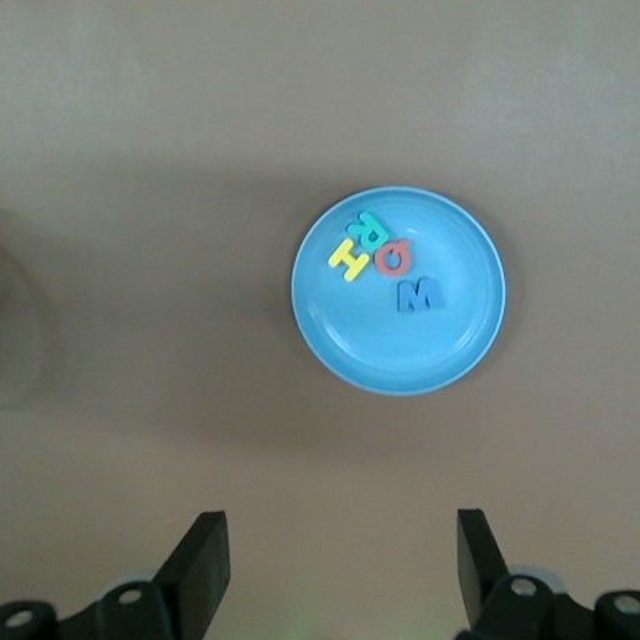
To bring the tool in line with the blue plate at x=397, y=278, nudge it right.
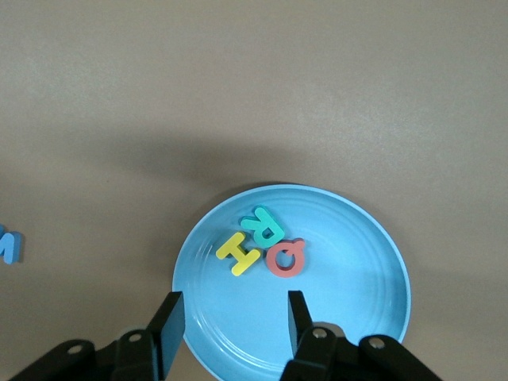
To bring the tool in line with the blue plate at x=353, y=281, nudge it right.
